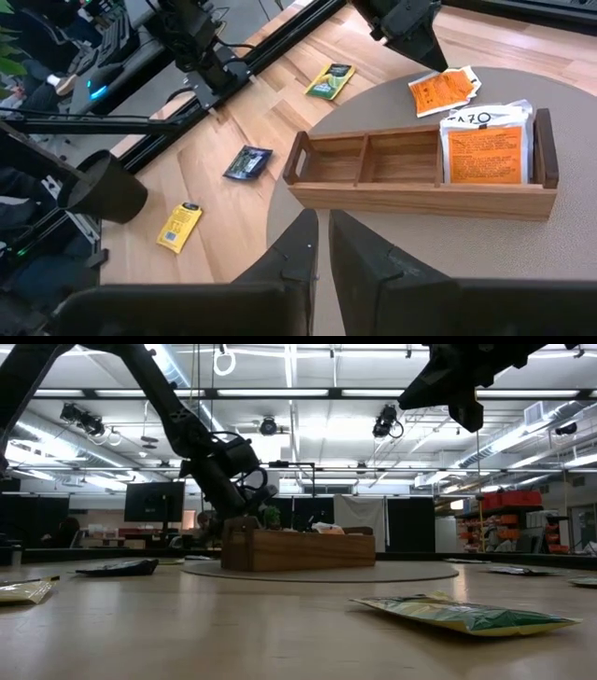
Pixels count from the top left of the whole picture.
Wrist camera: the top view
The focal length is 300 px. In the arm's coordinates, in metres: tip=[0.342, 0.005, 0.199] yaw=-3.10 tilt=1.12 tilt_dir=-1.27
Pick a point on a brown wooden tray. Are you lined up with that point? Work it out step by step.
Brown wooden tray: at (416, 173)
Going straight down, the gripper lands at: (425, 335)
Error right in the image ≈ 0.032 m (measured parallel to the ground, though from here the point appears left of the landing spot)
Error up in the image ≈ 0.147 m
Image right, in the arm's axes = (cos(yaw), sin(yaw)) = (cos(-3.10), sin(-3.10)) = (-0.999, -0.042)
Image up, in the arm's axes = (-sin(yaw), cos(yaw)) = (0.042, -0.999)
Move = error right * image right + error up * image up = 0.032 * (-0.999, -0.042) + 0.147 * (0.042, -0.999) = (-0.026, -0.148) m
Goal = tip + move = (0.342, 0.005) + (-0.026, -0.148) = (0.316, -0.143) m
Distance to move = sqrt((-0.026)^2 + (-0.148)^2) = 0.150 m
Lined up (within 0.02 m)? 0.150 >= 0.02, so no
